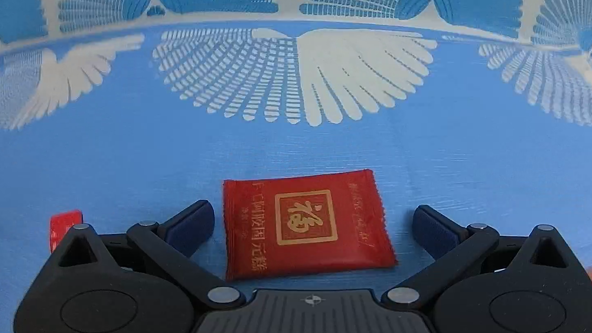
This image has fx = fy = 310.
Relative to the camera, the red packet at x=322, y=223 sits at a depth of 14cm.
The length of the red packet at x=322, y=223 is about 8cm.
